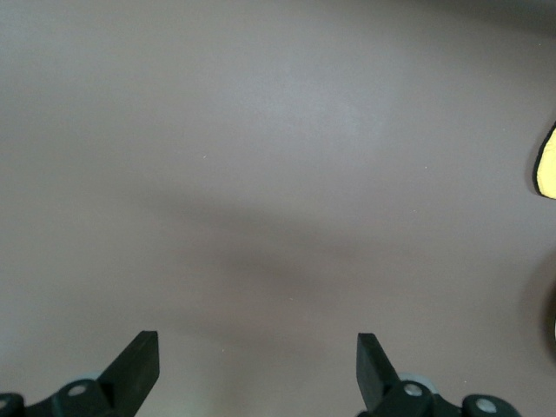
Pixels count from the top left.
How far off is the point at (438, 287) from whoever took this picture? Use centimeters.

59.7

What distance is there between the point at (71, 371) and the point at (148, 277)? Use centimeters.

25.8

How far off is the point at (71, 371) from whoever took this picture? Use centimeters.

65.0

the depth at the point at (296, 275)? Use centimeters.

59.8

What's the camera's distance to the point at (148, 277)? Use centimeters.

61.0

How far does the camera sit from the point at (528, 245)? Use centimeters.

57.9

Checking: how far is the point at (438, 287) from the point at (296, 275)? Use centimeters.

25.4

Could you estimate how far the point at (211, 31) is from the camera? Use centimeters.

53.2

